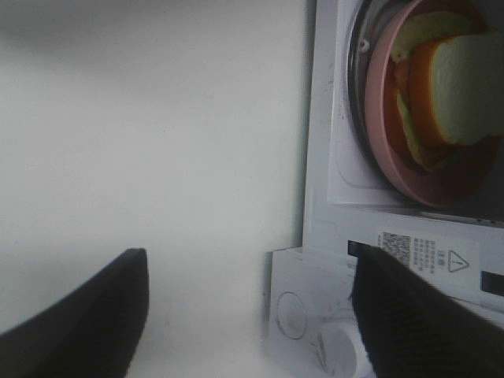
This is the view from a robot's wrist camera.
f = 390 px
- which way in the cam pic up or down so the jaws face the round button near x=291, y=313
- Down
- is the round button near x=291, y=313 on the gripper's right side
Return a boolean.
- True
